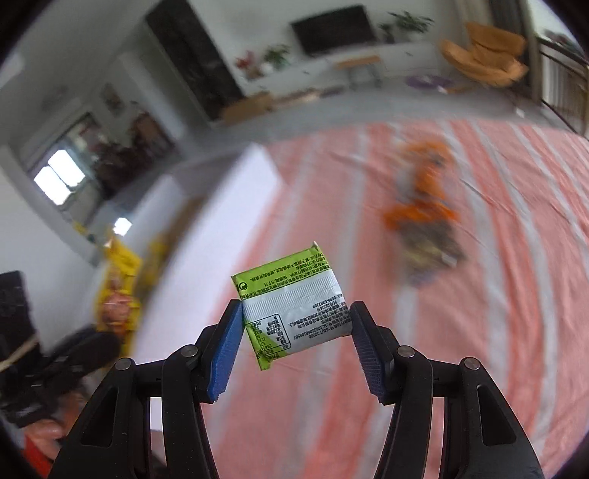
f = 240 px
Q: The box at 222,229 is how far from point 141,174? Answer in m. No need to be exact.
A: 4.5 metres
Q: Which object lies further away from the lens, point 140,190 or the box at 222,229?
A: point 140,190
Q: Is point 280,144 in front of point 105,136, as seen from the camera?
A: yes
Q: Of point 193,115 and point 464,222, which sits deeper in the scene?
A: point 193,115
Q: Would you say point 141,174 is behind point 427,80, depth-wise, from the camera's view?
A: yes
Q: How far is point 464,222 away from point 105,136? Answer in m. No need to be exact.
A: 5.9 metres
